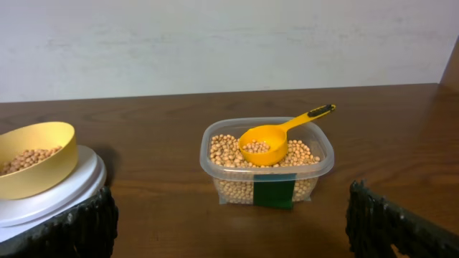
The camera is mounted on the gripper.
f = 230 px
Input: How much more forward travel do the fingers need to be level with the bowl at [45, 135]?
Output: 0.223 m
Input: How much more forward travel do the fingers need to be level with the bright yellow scoop?
Output: 0.207 m
Input: How much more forward travel do the fingers need to be level with the scale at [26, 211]?
Output: 0.126 m
Input: Can you see if the scale is left of the fingertips?
Output: Yes
Input: What is the lateral distance, with direction, from the gripper tips to the bowl at [45, 135]?
Output: Left 0.264 m
Input: which way to nudge the arm for the bright yellow scoop, left or right
Output: Right
